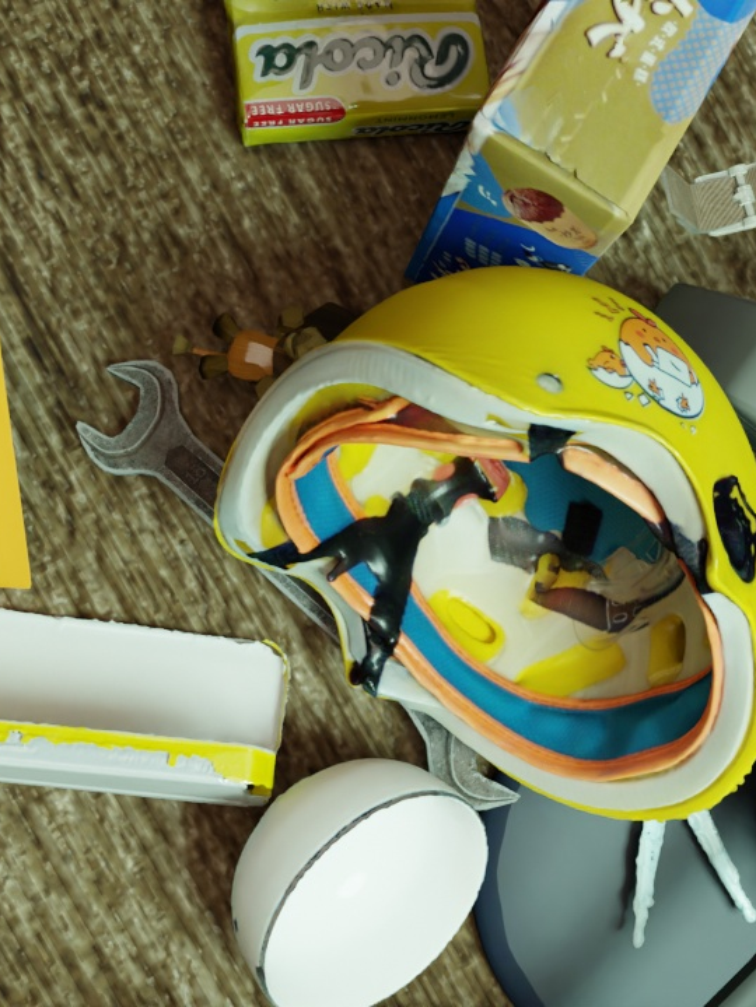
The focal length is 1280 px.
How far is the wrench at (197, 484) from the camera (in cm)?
59.5
